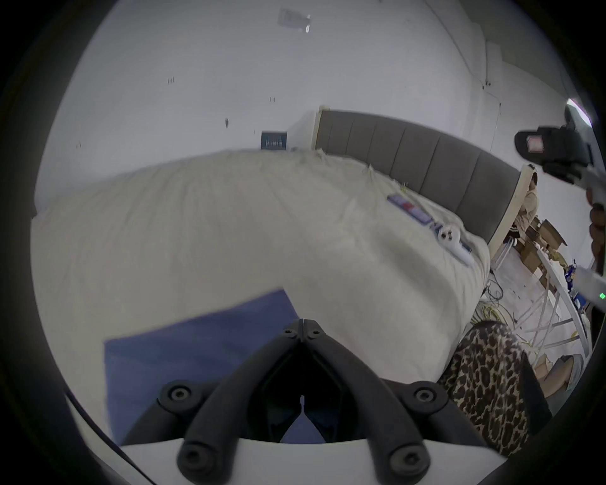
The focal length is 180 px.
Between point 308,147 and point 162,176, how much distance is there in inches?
38.58

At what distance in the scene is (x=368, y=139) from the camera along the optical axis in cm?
72.2

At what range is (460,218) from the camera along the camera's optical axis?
17.68 inches

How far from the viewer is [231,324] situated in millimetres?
181

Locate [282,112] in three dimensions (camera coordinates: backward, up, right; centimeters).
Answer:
(-93.2, 82.6, -13.2)

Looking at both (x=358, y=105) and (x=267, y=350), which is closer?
(x=267, y=350)

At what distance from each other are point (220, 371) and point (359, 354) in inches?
6.04

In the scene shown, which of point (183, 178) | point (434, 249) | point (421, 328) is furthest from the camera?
point (183, 178)

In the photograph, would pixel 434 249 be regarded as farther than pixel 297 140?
No

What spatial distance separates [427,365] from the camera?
164mm

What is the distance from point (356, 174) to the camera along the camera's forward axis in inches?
27.16

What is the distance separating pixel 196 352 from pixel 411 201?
0.710 metres

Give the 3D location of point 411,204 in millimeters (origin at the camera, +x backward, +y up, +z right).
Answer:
(-543, 133, 377)

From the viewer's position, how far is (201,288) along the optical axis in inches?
8.16

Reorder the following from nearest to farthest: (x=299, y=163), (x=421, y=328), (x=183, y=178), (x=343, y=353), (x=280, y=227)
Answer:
(x=343, y=353)
(x=421, y=328)
(x=280, y=227)
(x=183, y=178)
(x=299, y=163)

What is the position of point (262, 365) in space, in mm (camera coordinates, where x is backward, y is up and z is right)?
(-63, -52, -17)

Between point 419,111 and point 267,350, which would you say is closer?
point 267,350

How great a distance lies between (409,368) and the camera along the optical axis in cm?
16.2

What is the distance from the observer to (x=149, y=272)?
0.654 ft

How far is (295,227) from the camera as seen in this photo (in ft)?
1.138

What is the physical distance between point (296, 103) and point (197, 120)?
62.7 centimetres

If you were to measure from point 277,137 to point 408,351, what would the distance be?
122.2 centimetres

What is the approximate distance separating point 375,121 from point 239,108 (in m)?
0.741
